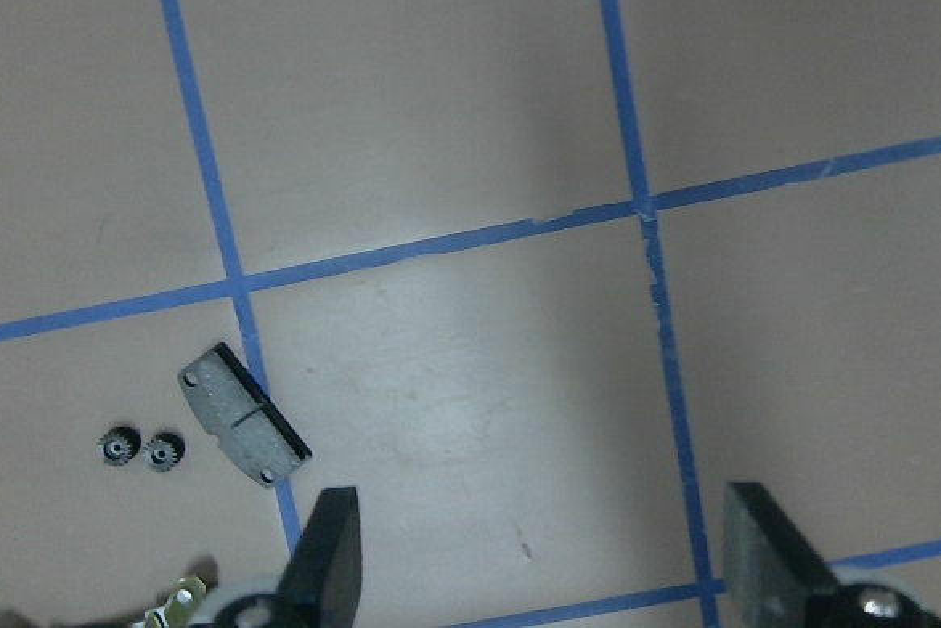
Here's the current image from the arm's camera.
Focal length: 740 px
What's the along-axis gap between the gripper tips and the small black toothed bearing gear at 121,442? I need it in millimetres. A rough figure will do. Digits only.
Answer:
279
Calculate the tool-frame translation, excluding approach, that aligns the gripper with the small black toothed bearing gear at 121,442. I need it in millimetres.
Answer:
left by 232 and down by 94
